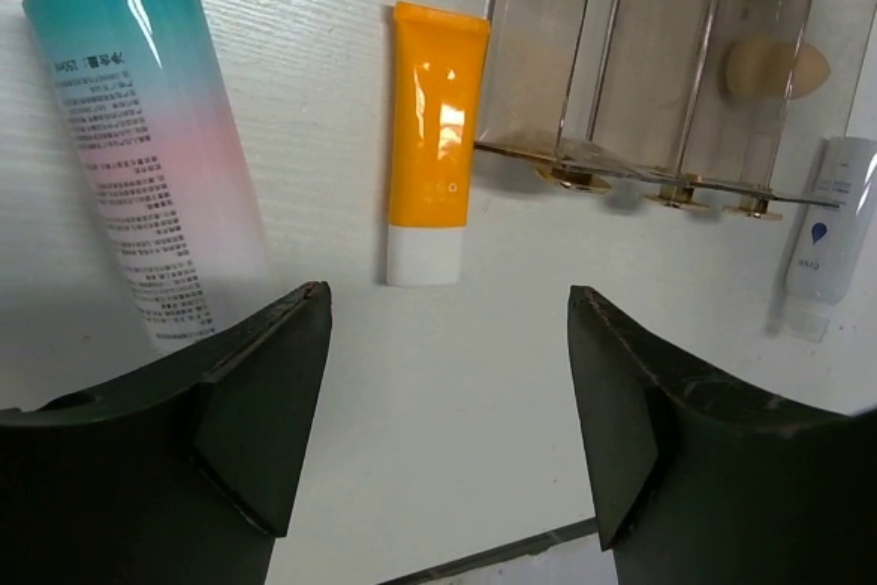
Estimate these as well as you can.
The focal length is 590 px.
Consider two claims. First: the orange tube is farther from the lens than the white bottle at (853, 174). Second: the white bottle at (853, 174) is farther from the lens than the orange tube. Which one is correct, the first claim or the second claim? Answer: the second claim
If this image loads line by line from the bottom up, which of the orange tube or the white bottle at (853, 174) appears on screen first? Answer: the white bottle
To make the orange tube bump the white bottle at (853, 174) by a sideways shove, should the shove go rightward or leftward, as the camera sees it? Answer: rightward
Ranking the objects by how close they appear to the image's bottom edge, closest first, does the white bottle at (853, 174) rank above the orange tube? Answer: yes
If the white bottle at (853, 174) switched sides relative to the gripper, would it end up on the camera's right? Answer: no
